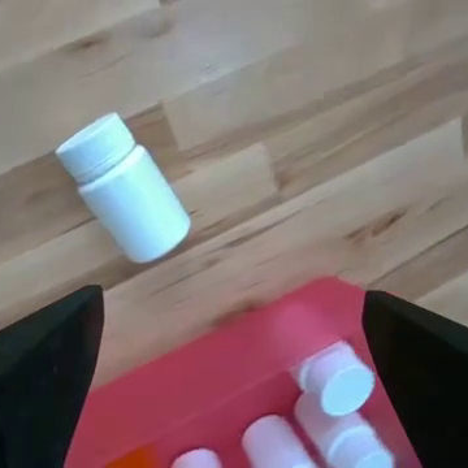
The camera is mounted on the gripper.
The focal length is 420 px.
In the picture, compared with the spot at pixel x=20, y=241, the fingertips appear lower.
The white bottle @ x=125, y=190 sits 11cm from the gripper's fingertips.
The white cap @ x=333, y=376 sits 16cm from the gripper's fingertips.
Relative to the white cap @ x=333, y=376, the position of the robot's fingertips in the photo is higher.
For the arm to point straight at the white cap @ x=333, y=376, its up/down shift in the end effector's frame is 10cm down.
